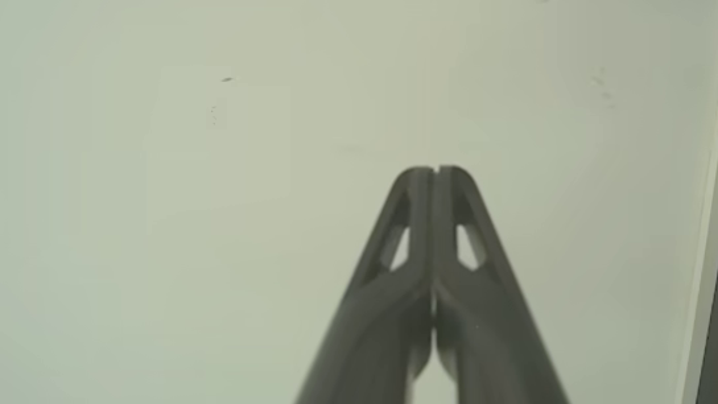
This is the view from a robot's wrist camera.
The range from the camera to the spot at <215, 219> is 72 cm.
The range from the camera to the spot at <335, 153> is 68 cm.
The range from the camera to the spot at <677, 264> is 76 cm.
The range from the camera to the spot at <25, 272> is 74 cm.
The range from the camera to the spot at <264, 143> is 68 cm.
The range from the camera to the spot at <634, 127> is 67 cm.
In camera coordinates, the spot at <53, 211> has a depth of 71 cm.
